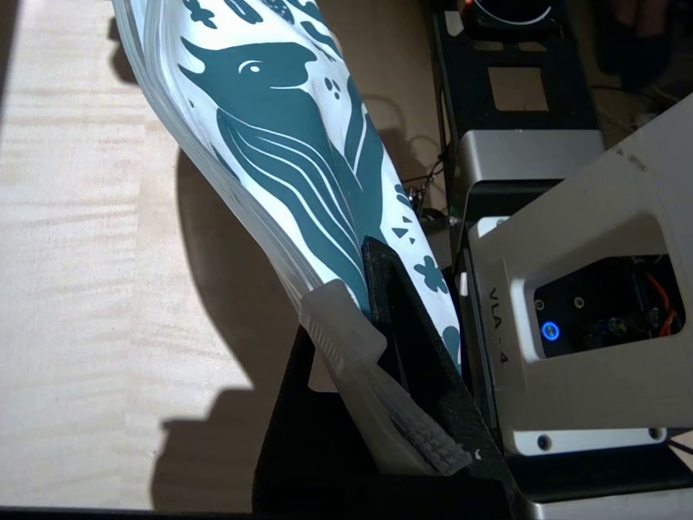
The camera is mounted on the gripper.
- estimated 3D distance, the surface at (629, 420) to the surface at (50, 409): 0.30 m
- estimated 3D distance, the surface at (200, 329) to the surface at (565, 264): 0.24 m
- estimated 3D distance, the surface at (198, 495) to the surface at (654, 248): 0.27 m
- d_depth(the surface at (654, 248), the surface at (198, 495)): 0.04 m
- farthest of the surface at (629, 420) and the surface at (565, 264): the surface at (565, 264)
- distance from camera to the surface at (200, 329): 0.24 m
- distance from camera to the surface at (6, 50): 0.27 m
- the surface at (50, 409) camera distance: 0.22 m
